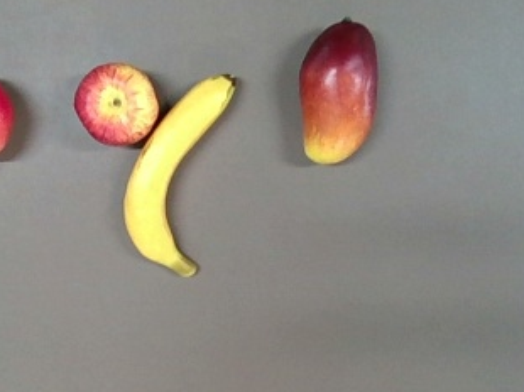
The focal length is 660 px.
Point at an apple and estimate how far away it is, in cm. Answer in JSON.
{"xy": [119, 103], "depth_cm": 56.8}
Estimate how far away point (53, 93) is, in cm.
63.4
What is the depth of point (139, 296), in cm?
66.5
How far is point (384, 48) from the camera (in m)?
0.600
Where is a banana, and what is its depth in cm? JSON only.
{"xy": [151, 179], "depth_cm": 59.8}
